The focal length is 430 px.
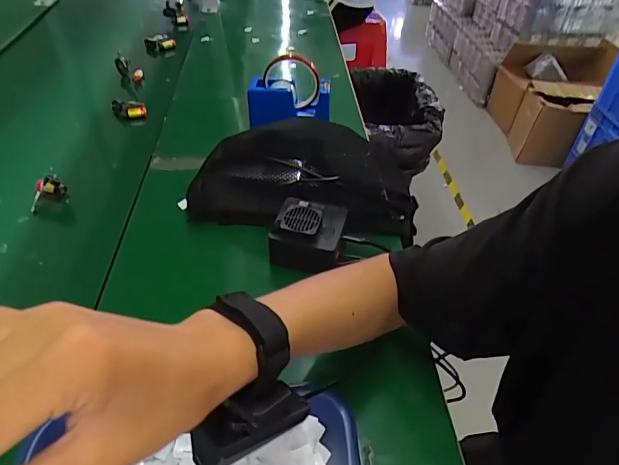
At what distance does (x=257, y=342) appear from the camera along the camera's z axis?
0.784ft

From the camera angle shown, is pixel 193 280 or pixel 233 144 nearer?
pixel 233 144

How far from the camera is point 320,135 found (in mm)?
594

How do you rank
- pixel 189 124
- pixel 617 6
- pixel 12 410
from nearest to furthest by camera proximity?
pixel 12 410 < pixel 189 124 < pixel 617 6

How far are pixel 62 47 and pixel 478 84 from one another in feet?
6.960

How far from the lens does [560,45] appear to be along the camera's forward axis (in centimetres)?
223.0

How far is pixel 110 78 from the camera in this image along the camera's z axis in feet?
4.054

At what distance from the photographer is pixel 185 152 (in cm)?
101.1

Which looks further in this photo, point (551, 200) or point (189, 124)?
point (189, 124)

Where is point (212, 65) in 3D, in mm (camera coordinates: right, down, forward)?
(-222, -382, 990)

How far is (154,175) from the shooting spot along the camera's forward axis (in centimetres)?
64.5

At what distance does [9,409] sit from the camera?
0.141 metres

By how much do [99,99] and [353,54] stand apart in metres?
1.315

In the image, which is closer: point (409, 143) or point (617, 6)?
point (409, 143)

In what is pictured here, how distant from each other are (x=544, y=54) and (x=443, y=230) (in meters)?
1.078

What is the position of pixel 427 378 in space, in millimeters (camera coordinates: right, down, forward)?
(106, 130, 387)

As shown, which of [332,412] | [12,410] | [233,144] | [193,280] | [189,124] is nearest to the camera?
[12,410]

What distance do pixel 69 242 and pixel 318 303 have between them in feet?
1.384

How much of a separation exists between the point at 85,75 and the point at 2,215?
0.843 meters

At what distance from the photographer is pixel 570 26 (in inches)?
89.79

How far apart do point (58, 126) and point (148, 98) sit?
61.3 centimetres

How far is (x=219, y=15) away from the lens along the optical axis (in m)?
1.099

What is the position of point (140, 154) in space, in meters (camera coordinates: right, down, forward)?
(-0.253, -0.117, 0.651)
